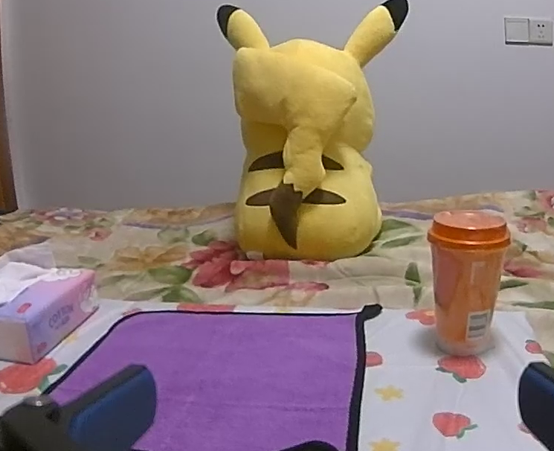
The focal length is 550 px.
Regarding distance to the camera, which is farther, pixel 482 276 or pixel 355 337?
pixel 355 337

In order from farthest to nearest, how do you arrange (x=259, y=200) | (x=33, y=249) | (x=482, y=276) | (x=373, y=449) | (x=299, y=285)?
1. (x=259, y=200)
2. (x=299, y=285)
3. (x=33, y=249)
4. (x=482, y=276)
5. (x=373, y=449)

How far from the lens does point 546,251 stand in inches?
33.23

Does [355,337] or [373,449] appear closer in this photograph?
[373,449]

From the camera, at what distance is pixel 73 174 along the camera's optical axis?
2079mm

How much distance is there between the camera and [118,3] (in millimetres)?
1865

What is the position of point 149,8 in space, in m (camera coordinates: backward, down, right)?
(-1.855, -0.781, -0.478)

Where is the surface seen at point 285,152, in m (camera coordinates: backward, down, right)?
(-0.834, -0.111, 0.012)

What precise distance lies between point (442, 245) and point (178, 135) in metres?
1.59

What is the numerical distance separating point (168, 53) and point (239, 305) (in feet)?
4.62

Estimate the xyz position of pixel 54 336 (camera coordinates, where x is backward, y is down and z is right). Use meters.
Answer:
(-0.591, 0.124, -0.259)

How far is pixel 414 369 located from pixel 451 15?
1.52 m

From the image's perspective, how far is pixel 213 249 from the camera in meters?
0.99

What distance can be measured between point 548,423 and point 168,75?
1952 millimetres

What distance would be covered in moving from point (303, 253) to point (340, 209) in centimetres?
9.0

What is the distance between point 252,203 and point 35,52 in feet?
5.16

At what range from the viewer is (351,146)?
3.026ft

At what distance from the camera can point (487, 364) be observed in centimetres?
50.4

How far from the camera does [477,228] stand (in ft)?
1.61

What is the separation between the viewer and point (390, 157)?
1861 mm

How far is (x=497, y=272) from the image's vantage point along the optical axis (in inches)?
19.74

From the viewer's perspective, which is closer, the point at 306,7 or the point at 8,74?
the point at 306,7

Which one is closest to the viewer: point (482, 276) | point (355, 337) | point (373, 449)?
point (373, 449)
